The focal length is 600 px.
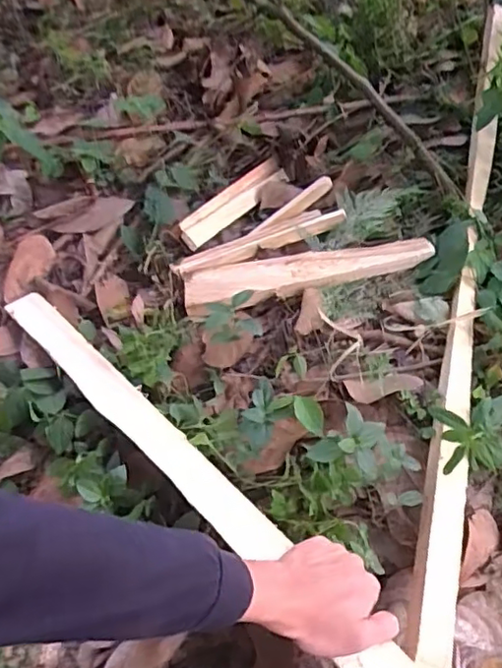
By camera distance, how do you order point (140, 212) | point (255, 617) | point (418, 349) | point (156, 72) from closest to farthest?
point (255, 617), point (418, 349), point (140, 212), point (156, 72)

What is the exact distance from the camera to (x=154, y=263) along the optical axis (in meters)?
0.881

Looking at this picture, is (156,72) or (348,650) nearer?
(348,650)

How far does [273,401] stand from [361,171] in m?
0.460

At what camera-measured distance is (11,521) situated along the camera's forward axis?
1.119 feet

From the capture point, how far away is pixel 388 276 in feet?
2.711

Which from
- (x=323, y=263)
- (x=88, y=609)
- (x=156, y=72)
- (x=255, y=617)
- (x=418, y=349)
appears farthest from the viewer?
(x=156, y=72)

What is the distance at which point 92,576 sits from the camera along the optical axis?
370 millimetres

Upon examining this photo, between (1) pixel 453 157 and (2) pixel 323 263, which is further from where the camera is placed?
(1) pixel 453 157

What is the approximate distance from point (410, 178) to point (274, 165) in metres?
0.234

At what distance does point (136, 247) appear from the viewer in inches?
35.76

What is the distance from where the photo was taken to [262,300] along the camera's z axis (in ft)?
2.708

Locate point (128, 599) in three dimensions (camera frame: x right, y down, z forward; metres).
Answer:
(-0.077, 0.168, 0.386)

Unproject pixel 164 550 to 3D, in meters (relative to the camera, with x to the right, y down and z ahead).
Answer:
(-0.057, 0.145, 0.408)

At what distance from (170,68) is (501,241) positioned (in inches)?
28.91

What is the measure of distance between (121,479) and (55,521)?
0.270 meters

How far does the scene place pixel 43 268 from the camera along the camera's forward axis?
87.7cm

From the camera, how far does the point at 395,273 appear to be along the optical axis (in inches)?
32.58

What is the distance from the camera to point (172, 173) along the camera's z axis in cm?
97.3

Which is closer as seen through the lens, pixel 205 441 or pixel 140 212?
pixel 205 441

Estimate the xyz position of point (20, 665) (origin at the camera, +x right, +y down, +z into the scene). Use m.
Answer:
(-0.223, 0.322, 0.598)

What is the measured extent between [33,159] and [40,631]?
82.1 cm
